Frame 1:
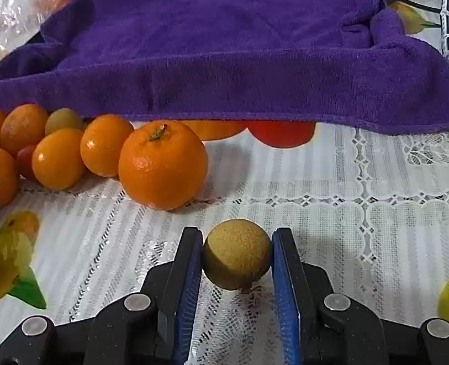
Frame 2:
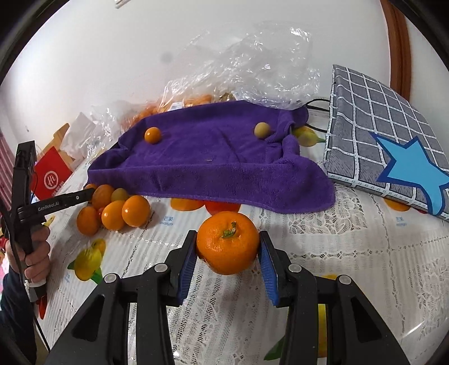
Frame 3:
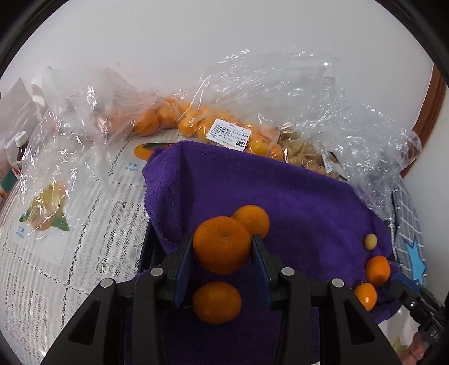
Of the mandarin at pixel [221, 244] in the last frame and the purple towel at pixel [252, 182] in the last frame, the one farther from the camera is the purple towel.
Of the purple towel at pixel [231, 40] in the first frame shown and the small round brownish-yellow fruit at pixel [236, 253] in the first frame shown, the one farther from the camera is the purple towel.
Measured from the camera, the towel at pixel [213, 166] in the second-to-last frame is 6.3 inches away.
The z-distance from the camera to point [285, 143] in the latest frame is 10.4 inches.
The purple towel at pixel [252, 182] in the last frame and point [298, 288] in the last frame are 5.8 inches apart.
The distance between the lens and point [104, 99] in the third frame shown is 5.8 inches.
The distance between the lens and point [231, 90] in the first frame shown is 7.2 inches.
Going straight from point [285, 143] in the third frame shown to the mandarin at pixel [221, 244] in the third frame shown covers 8.8 inches.
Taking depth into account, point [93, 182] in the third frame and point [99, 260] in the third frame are 3.7 inches apart.
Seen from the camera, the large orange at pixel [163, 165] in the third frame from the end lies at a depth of 5.6 inches.
